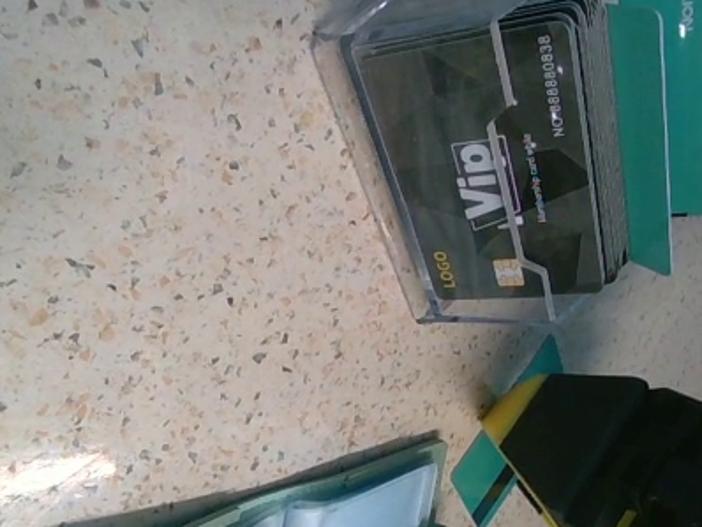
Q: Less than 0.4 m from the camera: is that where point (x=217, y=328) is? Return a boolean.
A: True
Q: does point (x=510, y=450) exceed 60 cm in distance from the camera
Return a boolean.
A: False
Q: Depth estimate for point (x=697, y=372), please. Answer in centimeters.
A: About 49.3 cm.
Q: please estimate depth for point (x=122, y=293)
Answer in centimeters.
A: The depth is 16.2 cm.
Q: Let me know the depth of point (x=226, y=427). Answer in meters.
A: I'd say 0.192 m.
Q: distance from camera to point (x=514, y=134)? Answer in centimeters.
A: Point (x=514, y=134) sits about 18.2 cm away.
